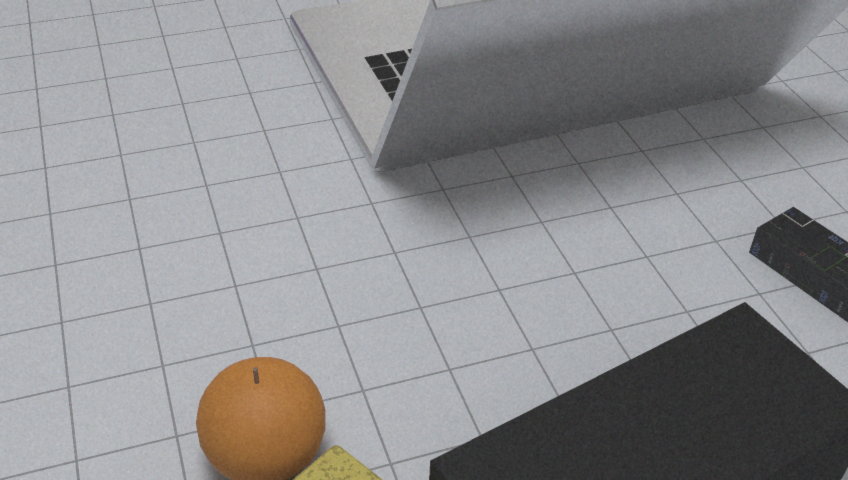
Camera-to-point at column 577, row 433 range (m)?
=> 0.500 m
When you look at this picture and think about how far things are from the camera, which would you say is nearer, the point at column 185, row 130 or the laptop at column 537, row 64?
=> the laptop at column 537, row 64
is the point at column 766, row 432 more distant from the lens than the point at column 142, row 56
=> no
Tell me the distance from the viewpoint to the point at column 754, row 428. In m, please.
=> 0.506 m
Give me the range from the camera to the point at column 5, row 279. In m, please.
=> 0.652 m
